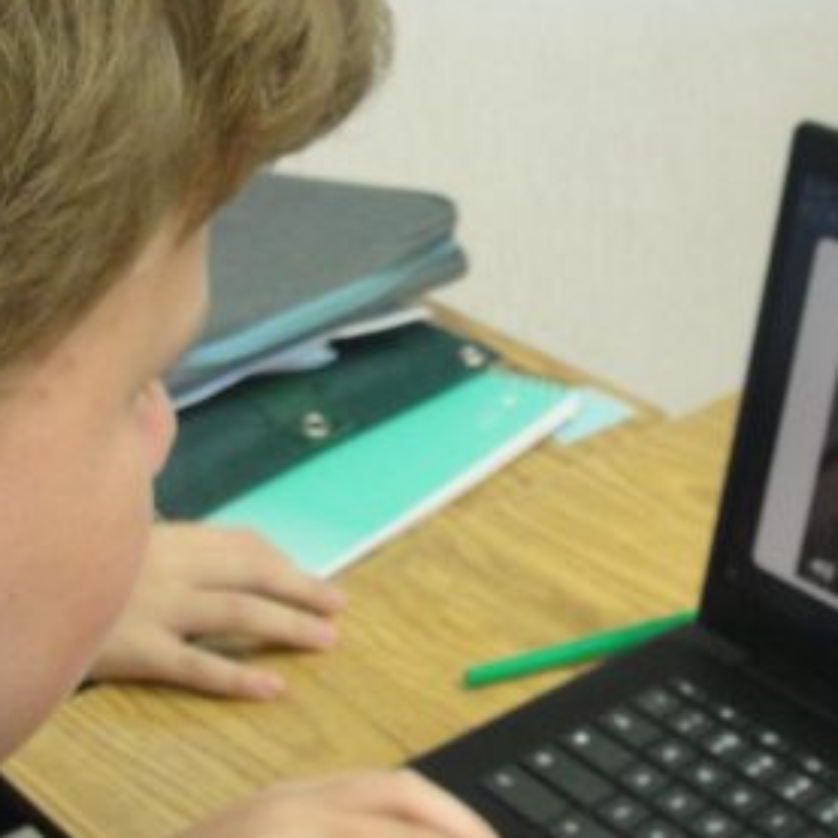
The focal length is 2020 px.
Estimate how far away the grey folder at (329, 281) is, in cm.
118.5
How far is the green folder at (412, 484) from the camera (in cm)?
109.0
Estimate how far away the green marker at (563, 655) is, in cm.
92.5
